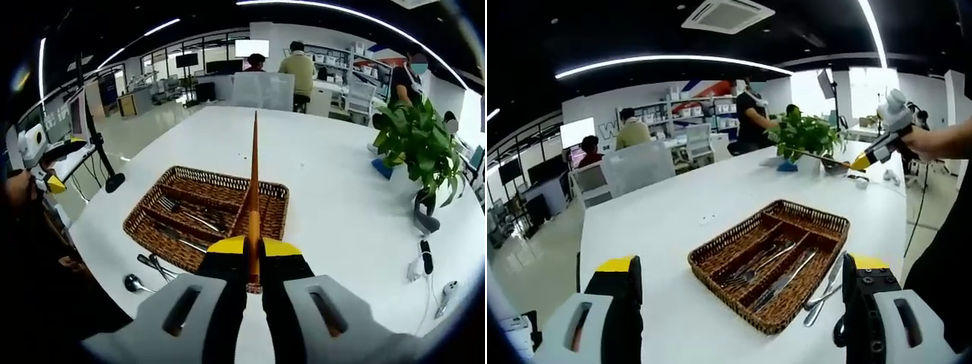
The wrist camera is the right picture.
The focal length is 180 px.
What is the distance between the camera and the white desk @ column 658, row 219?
0.64m
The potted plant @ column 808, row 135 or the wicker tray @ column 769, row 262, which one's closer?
The wicker tray
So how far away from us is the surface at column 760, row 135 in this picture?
1.70m
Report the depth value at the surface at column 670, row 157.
1.19m
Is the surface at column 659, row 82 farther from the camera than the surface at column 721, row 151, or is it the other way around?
The surface at column 659, row 82
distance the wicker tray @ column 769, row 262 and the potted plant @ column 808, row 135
0.62m
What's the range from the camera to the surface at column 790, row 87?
5.03m
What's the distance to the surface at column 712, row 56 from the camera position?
3.55m
